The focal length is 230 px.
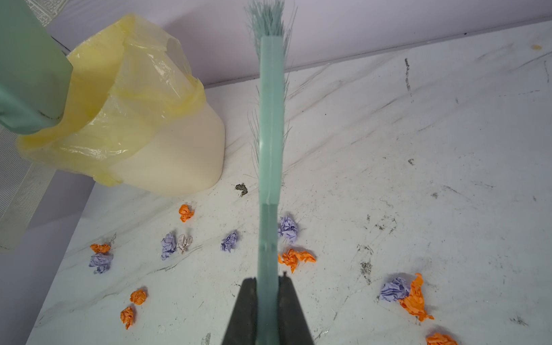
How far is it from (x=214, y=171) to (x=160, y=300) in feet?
0.831

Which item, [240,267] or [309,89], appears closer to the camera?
[240,267]

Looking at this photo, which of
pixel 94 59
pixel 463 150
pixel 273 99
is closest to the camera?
pixel 273 99

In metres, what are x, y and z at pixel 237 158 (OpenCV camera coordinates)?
(-0.085, -0.031, 0.498)

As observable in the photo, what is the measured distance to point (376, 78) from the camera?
1.449 feet

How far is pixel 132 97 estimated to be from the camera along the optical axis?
0.938 ft

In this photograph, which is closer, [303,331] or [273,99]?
[303,331]

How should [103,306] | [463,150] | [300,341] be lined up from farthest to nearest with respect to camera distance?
[103,306], [463,150], [300,341]

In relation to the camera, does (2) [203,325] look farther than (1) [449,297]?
Yes

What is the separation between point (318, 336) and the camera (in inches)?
13.21

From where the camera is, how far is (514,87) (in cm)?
35.3

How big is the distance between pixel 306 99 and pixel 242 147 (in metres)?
0.169

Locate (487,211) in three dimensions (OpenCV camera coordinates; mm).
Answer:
(276, 47, 317)

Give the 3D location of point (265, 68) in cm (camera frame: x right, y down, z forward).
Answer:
(-0.5, -4.2, 9.5)

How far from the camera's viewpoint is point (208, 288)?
41.8cm

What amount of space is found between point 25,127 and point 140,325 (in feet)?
1.257

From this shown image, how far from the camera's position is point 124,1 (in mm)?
458

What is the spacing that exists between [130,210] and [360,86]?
60.3cm

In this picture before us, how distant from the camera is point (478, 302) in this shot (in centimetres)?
29.1

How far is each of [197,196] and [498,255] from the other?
0.493 metres

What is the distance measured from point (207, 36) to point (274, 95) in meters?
0.523

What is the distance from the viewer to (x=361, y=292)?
33.5cm

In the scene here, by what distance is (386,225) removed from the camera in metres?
0.352
